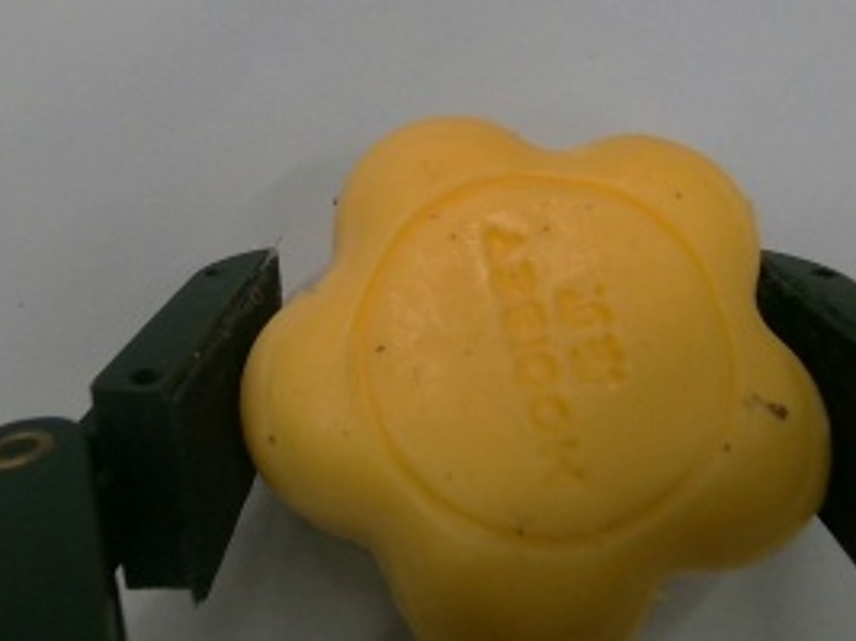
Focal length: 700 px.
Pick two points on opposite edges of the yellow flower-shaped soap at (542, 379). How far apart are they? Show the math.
Physical size ≈ 5.8 cm
Edges: (245, 379), (809, 379)
Size in pixels = 809 − 245 = 564 px
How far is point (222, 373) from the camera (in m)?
0.074
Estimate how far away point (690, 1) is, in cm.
13.2
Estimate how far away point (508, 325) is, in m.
0.065
